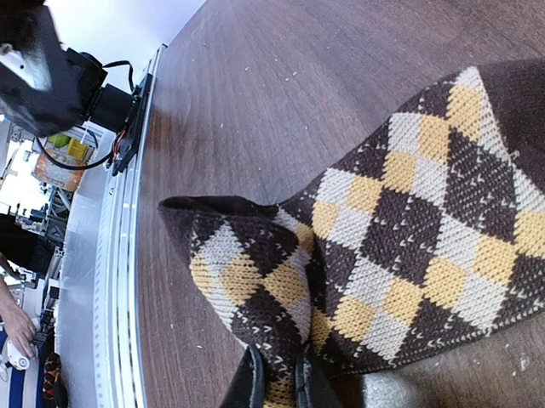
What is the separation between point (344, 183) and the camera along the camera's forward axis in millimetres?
99

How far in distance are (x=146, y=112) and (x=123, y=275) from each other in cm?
23.3

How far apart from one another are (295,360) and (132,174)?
0.989 ft

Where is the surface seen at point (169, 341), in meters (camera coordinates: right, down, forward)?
(-0.068, 0.088, 0.160)

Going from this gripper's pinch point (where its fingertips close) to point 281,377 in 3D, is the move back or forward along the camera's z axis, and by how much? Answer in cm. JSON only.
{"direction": "back", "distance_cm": 2.3}

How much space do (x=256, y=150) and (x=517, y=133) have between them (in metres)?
0.124

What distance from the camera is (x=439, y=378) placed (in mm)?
63

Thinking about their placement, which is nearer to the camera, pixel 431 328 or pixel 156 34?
pixel 431 328

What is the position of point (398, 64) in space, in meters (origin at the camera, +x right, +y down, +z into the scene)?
(0.053, -0.059, 0.107)

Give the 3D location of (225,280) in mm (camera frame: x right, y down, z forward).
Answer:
(-16, 25, 88)

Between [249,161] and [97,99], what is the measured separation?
315mm

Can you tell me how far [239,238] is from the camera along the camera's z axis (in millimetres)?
93

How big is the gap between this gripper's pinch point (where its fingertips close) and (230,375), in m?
0.044

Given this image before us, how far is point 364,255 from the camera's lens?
88 millimetres

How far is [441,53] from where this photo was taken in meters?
0.093

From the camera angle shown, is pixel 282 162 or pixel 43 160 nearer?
pixel 282 162

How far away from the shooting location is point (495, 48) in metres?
0.077

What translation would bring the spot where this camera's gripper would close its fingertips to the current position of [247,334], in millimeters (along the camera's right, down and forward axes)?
(-11, -14, -10)

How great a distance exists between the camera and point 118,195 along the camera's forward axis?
32.5 centimetres

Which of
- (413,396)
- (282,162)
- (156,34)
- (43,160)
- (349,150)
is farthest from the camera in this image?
(43,160)

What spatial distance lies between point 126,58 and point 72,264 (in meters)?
0.441

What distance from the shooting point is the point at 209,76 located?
0.795ft

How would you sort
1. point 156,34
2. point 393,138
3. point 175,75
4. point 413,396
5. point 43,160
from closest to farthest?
point 413,396 → point 393,138 → point 175,75 → point 156,34 → point 43,160

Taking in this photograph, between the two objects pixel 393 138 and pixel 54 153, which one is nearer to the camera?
pixel 393 138

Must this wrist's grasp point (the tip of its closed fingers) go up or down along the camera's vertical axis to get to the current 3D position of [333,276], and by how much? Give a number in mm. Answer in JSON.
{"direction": "up", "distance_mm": 30}

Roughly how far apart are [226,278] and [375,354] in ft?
0.171

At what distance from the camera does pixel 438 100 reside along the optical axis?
77 mm
